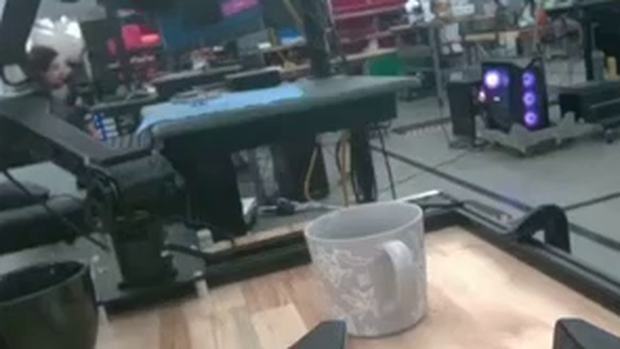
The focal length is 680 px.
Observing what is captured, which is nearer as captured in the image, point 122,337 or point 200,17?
point 122,337

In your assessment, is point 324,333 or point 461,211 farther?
point 461,211

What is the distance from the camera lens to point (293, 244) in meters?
0.831

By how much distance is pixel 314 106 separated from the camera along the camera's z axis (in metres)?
1.168

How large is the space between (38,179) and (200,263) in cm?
57.5

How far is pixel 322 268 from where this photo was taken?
577 mm

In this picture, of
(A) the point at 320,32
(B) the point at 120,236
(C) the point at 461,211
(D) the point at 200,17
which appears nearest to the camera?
(B) the point at 120,236

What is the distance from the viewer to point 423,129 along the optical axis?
5801 mm

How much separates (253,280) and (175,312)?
0.094 meters

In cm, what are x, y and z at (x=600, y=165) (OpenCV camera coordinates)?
(174.0, -6.0, 393.7)

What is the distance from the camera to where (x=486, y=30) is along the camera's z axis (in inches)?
204.16

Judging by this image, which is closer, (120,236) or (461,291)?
(461,291)

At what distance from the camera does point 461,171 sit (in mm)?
4380

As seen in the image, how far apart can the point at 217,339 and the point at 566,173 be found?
142.63 inches

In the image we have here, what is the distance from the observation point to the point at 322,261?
57.3 centimetres

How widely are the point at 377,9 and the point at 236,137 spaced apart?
14.506ft

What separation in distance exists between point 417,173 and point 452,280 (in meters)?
3.931

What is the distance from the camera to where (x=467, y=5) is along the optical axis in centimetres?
541.4

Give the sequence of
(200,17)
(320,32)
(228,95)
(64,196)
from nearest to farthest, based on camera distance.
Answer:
(64,196), (200,17), (228,95), (320,32)

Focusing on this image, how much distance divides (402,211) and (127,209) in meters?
0.310

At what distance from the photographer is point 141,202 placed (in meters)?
0.743

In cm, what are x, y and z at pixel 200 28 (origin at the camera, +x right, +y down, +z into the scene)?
(-18.8, -25.6, 125.4)

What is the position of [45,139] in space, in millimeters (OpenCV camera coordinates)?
(-275, -35, 753)
